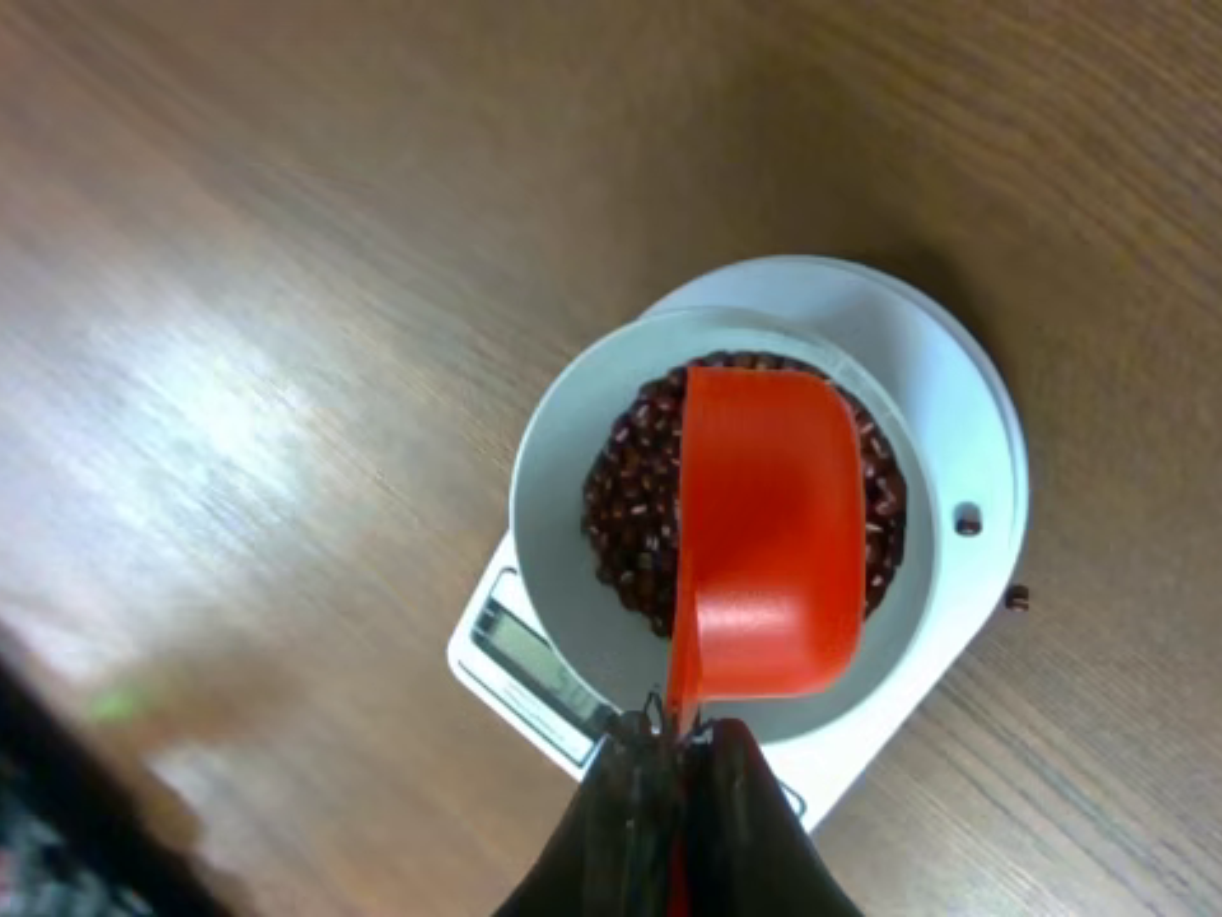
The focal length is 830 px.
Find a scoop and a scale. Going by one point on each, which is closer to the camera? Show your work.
Scoop: at (772, 510), depth ≈ 12.0 cm
Scale: at (823, 294), depth ≈ 25.0 cm
Depths: 12.0 < 25.0
Answer: scoop
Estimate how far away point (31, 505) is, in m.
0.427
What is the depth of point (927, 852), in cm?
29.8
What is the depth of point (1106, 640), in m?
0.271
